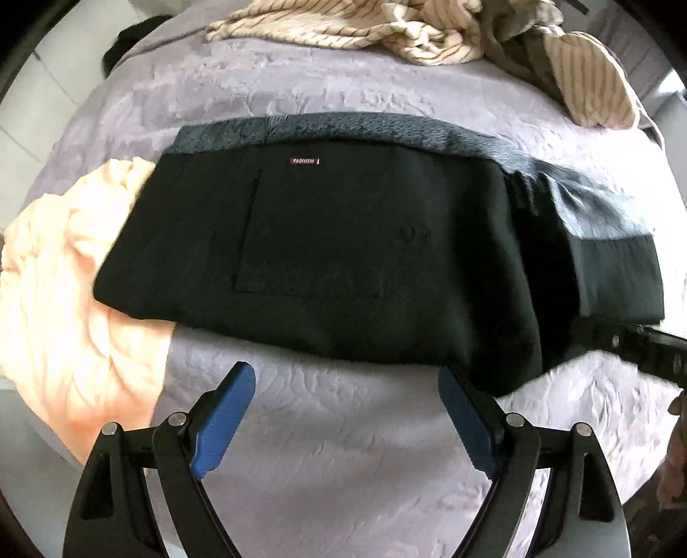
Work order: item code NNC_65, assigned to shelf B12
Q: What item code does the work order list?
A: The work order lists item code NNC_65.
Q: Distance of the pants at pixel x=343, y=240 relative to pixel x=501, y=184?
A: Roughly 5.8 in.
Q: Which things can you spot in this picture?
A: Black garment, peach cloth, striped fabric, grey cover, gripper jaws
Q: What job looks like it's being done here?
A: Folding or handling laundry
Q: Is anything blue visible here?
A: Yes
Q: Taking depth into account, what's the distance between pixel x=367, y=229 and pixel x=530, y=175?
A: I get 6.6 in.
Q: Tell me how far into the scene the pants at pixel x=343, y=240 sits, measured from the camera.
A: Roughly 7.0 in.
